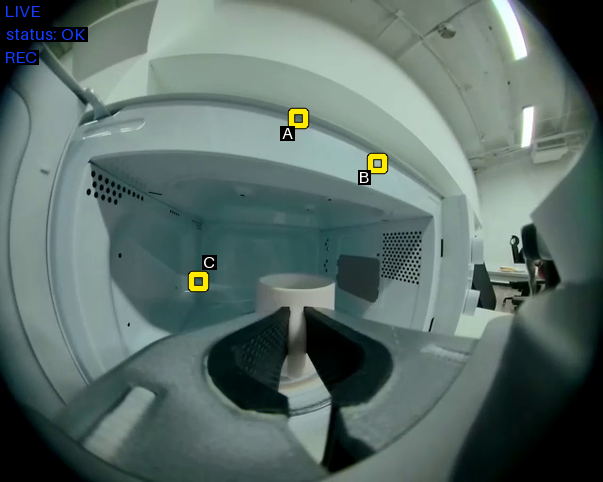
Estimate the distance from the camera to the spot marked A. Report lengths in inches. 2.5
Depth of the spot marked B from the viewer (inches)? 3.4
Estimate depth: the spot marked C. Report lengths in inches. 9.8
